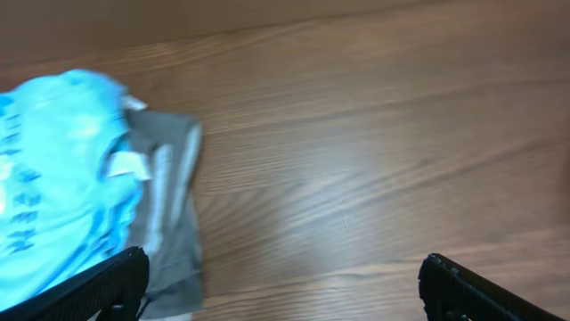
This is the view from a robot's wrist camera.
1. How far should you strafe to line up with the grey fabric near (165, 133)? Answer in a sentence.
It's 13.2 centimetres to the left.
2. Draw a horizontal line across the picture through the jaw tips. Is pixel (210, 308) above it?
No.
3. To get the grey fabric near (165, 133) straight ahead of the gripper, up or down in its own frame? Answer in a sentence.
Go down.
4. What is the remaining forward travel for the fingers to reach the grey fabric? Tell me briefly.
22.7 centimetres in the pointing direction.
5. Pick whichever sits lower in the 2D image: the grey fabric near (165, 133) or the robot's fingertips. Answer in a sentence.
In the 2D image, the robot's fingertips appear lower than the grey fabric near (165, 133).
